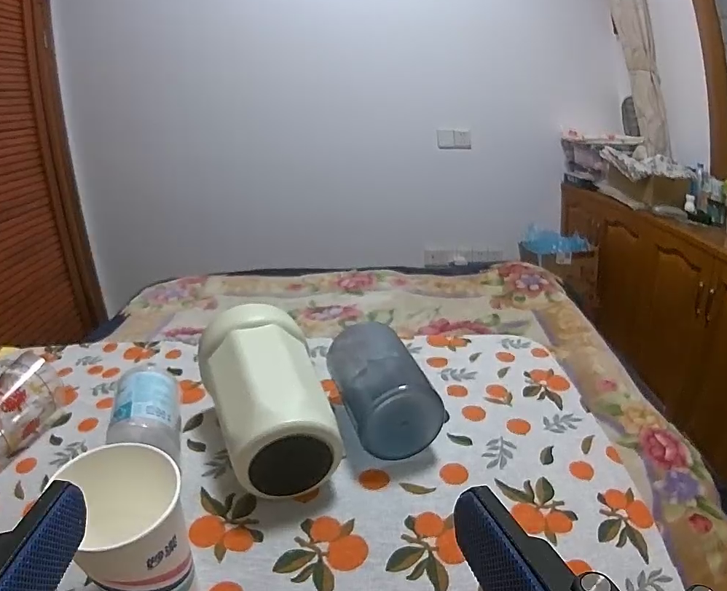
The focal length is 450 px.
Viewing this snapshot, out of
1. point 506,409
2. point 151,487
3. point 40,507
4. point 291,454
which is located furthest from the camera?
point 506,409

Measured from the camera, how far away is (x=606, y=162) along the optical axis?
1713mm

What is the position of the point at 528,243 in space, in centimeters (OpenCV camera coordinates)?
(75.9, -24.9, 195.1)

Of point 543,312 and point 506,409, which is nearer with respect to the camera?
point 506,409

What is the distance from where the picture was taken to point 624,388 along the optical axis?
2.694 ft

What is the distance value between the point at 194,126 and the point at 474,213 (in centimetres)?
145.1

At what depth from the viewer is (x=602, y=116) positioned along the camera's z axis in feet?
6.727

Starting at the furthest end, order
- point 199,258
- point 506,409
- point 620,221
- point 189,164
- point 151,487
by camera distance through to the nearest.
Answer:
point 199,258
point 189,164
point 620,221
point 506,409
point 151,487

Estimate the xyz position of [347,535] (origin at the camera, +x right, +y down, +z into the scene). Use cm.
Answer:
(-0.5, 14.2, 24.1)

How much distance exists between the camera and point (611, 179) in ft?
5.523

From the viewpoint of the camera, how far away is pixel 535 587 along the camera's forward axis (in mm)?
67

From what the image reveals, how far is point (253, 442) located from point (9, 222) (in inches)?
44.50

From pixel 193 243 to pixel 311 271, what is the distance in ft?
3.216

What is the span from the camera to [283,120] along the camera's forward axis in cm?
202.6

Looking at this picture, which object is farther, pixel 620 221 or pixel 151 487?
pixel 620 221

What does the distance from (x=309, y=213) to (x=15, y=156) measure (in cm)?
143.9

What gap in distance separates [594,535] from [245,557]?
22.0 cm

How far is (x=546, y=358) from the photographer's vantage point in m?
0.436

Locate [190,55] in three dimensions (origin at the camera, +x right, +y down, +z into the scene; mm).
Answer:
(-772, -1220, 1870)

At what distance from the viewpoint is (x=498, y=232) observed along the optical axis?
7.454ft

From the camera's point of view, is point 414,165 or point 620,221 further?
point 414,165

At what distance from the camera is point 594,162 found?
1824 millimetres

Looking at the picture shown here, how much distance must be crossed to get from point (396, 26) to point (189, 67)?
1.014 meters
